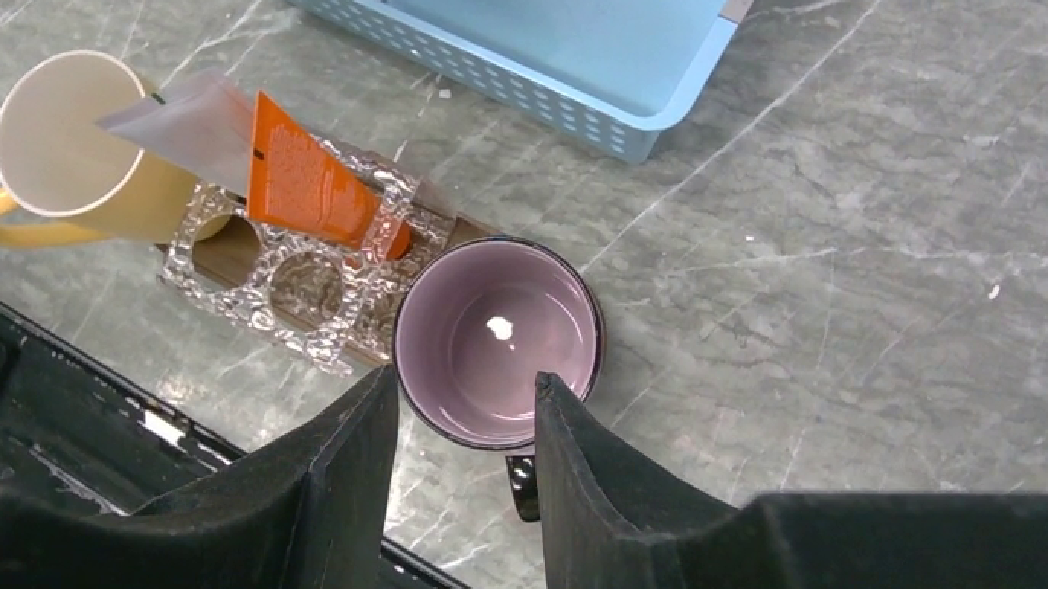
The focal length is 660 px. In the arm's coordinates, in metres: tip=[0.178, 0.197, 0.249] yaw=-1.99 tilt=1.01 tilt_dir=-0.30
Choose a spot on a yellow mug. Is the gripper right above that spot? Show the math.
Yellow mug: pixel (78, 174)
Spot straight below the gripper: (557, 387)
Gap right in the image ≈ -0.238 m
Gap up in the image ≈ 0.109 m
Image right, in the arm's axes = (cos(yaw), sin(yaw)) = (cos(-1.99), sin(-1.99)) = (-0.407, -0.913)
Image up, in the arm's axes = (-sin(yaw), cos(yaw)) = (0.913, -0.407)
Move = gap right · image right + gap up · image up = -0.238 · (-0.407, -0.913) + 0.109 · (0.913, -0.407) = (0.196, 0.173) m
Target = tip + move = (0.178, 0.197) + (0.196, 0.173) = (0.374, 0.370) m
Length of the move = √(0.196² + 0.173²) = 0.261 m
Lined up (within 0.02 m)? 0.261 ≥ 0.02, so no
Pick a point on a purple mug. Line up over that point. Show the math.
Purple mug: pixel (501, 312)
Spot straight below the gripper: (557, 387)
Gap right in the image ≈ -0.027 m
Gap up in the image ≈ 0.041 m
Image right, in the arm's axes = (cos(yaw), sin(yaw)) = (cos(-1.99), sin(-1.99)) = (-0.407, -0.913)
Image up, in the arm's axes = (-sin(yaw), cos(yaw)) = (0.913, -0.407)
Move = gap right · image right + gap up · image up = -0.027 · (-0.407, -0.913) + 0.041 · (0.913, -0.407) = (0.048, 0.008) m
Target = tip + move = (0.178, 0.197) + (0.048, 0.008) = (0.226, 0.205) m
Length of the move = √(0.048² + 0.008²) = 0.049 m
Already lined up (within 0.02 m)? 0.049 ≥ 0.02, so no
